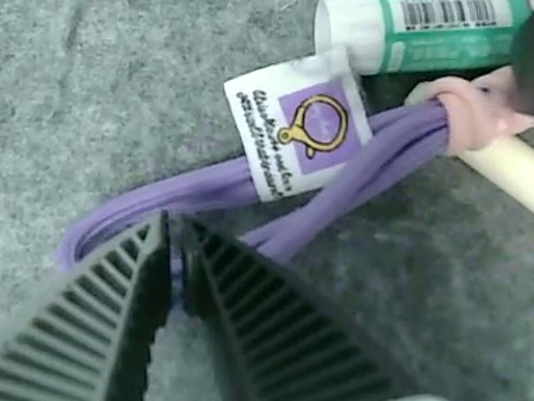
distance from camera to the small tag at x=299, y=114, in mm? 146
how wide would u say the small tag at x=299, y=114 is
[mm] 29
